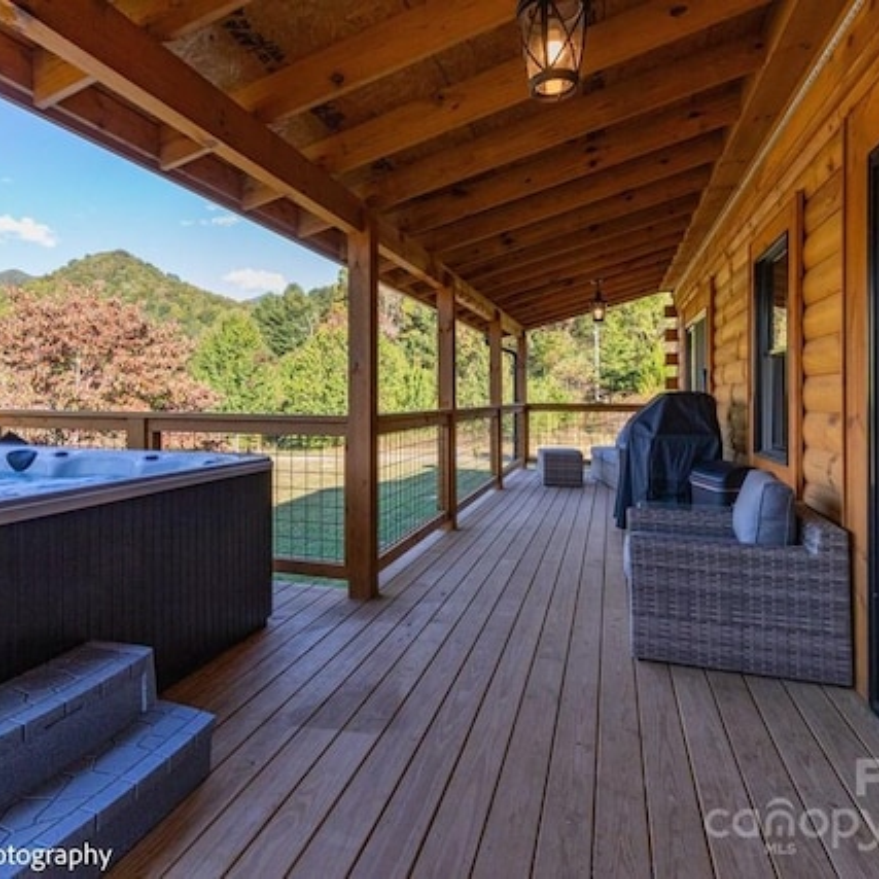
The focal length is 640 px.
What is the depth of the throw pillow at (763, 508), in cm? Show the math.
Endpoints: (762, 469), (762, 546)
Real size ≈ 32.4 cm
Size in the image = 546 - 469 = 77 px
Distance = focal length · real size / size in the image = 640 · 32.4 / 77 = 269.3 cm
